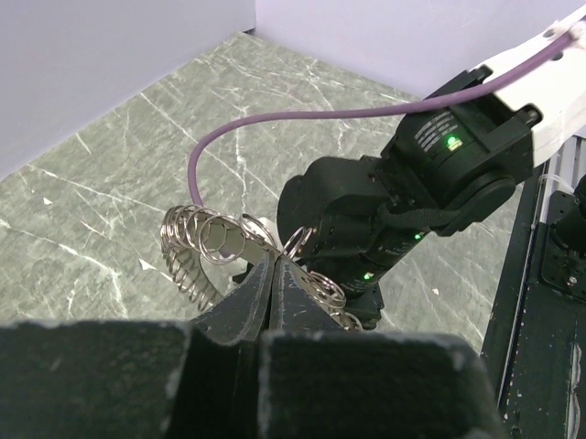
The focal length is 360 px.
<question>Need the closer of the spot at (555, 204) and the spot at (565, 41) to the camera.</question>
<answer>the spot at (565, 41)</answer>
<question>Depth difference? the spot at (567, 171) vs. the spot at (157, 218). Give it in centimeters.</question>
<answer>11.7 cm</answer>
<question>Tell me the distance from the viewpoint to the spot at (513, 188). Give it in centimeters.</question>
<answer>22.5 cm</answer>
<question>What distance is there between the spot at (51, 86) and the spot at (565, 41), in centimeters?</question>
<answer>64.4 cm</answer>
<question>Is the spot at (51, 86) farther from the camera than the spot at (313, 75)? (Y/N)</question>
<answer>N</answer>
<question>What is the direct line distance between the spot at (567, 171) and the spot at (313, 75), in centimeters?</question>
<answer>52.0 cm</answer>
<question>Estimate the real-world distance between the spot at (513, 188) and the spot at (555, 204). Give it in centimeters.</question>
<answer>45.6 cm</answer>
